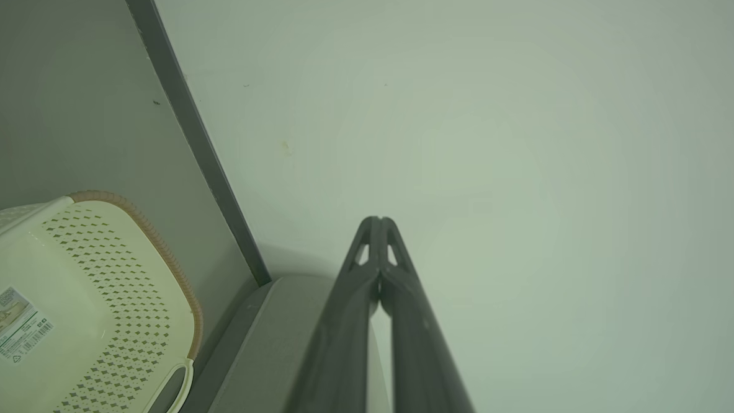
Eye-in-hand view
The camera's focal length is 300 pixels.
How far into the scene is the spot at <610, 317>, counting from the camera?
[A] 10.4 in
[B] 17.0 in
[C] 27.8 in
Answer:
C
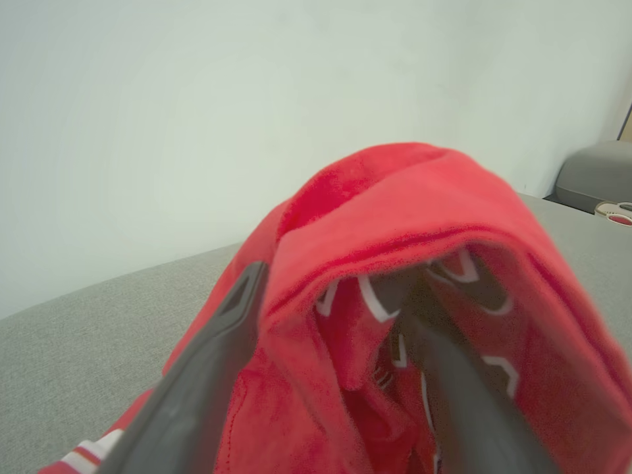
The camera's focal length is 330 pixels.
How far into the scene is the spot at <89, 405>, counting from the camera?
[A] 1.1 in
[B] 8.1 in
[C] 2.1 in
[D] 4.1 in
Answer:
B
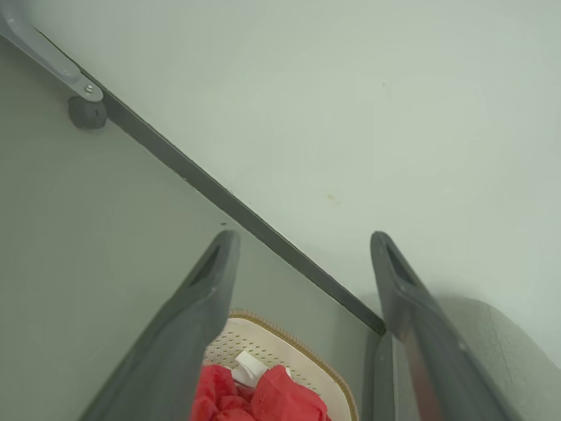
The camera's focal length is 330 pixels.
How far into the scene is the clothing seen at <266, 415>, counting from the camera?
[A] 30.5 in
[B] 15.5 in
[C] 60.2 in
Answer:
B
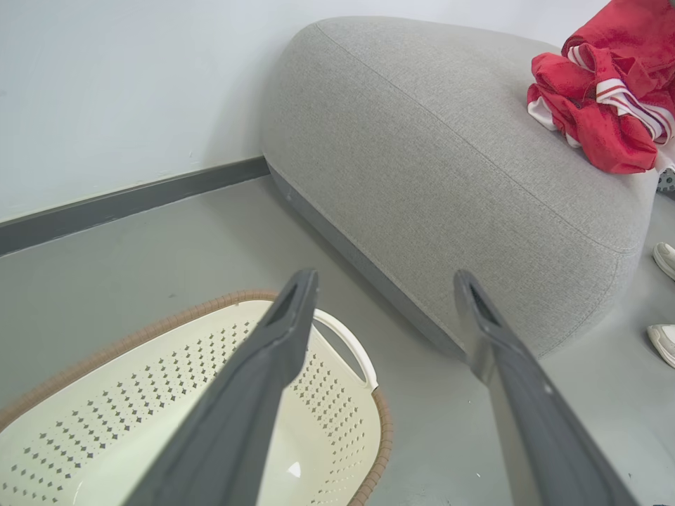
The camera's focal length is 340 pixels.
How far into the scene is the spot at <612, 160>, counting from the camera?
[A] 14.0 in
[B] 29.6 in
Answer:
A
